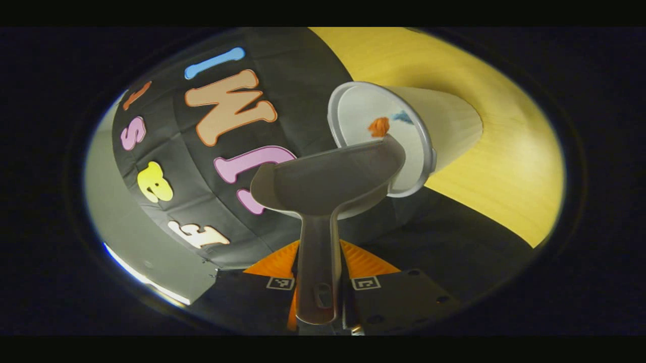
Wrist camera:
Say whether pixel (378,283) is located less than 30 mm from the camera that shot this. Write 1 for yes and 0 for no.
0

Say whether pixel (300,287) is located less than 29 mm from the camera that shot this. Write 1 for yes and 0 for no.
0

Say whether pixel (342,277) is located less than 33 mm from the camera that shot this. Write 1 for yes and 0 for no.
0

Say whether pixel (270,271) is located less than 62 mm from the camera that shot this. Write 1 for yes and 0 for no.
0

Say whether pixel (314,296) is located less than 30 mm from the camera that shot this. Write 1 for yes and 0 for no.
0

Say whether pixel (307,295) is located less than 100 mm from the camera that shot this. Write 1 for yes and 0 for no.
1

